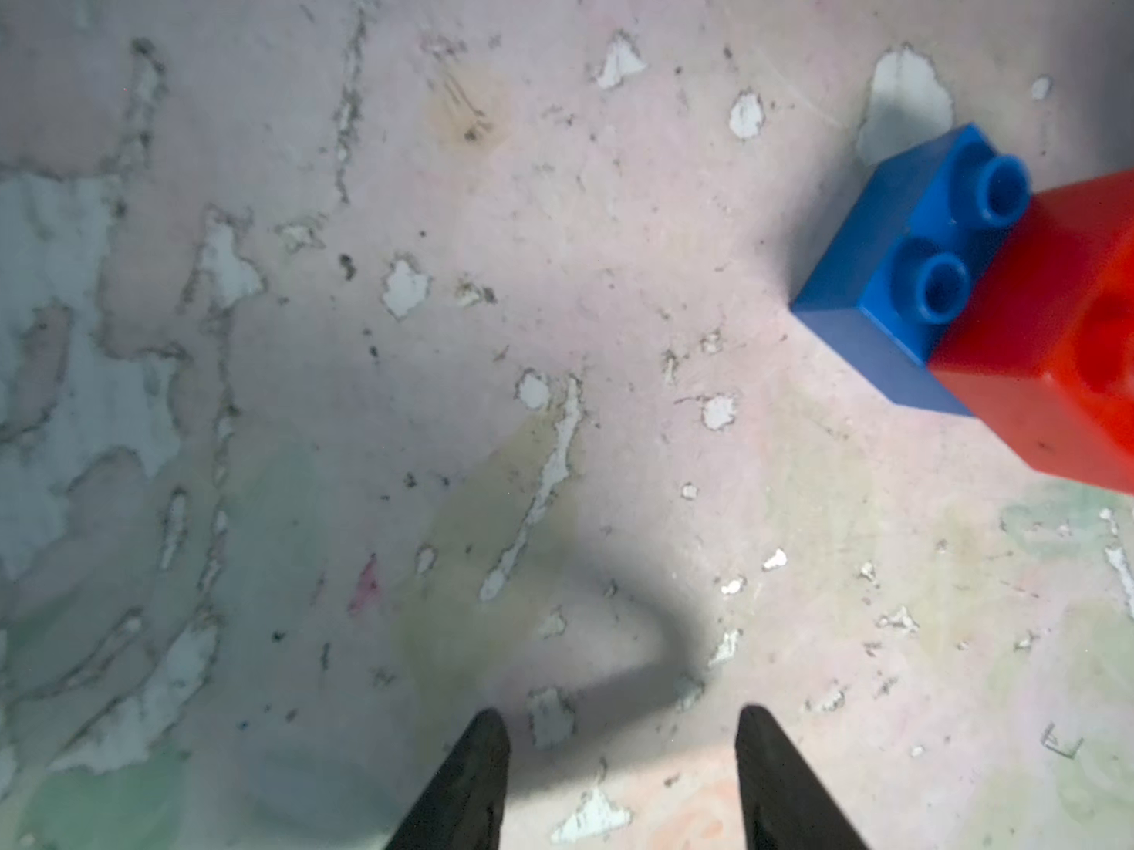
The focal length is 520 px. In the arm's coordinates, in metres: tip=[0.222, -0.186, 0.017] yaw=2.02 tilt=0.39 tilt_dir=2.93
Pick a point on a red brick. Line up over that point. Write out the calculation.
Red brick: pixel (1099, 341)
Spot straight below the gripper: (614, 697)
Error right in the picture ≈ 0.053 m
Error up in the picture ≈ 0.063 m
Picture right, in the arm's axes = (cos(yaw), sin(yaw)) = (cos(2.02), sin(2.02)) = (-0.434, 0.901)
Picture up, in the arm's axes = (-sin(yaw), cos(yaw)) = (-0.901, -0.434)
Move = error right × picture right + error up × picture up = 0.053 × (-0.434, 0.901) + 0.063 × (-0.901, -0.434) = (-0.080, 0.020) m
Goal = tip + move = (0.222, -0.186) + (-0.080, 0.020) = (0.142, -0.166) m
Length of the move = √((-0.080)² + 0.020²) = 0.082 m
Lined up before moving (within 0.02 m)? 0.082 ≥ 0.02, so no
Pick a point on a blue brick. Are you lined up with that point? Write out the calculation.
Blue brick: pixel (881, 270)
Spot straight below the gripper: (614, 697)
Error right in the picture ≈ 0.038 m
Error up in the picture ≈ 0.074 m
Picture right, in the arm's axes = (cos(yaw), sin(yaw)) = (cos(2.02), sin(2.02)) = (-0.434, 0.901)
Picture up, in the arm's axes = (-sin(yaw), cos(yaw)) = (-0.901, -0.434)
Move = error right × picture right + error up × picture up = 0.038 × (-0.434, 0.901) + 0.074 × (-0.901, -0.434) = (-0.083, 0.002) m
Goal = tip + move = (0.222, -0.186) + (-0.083, 0.002) = (0.139, -0.184) m
Length of the move = √((-0.083)² + 0.002²) = 0.083 m
Lined up (within 0.02 m)? 0.083 ≥ 0.02, so no
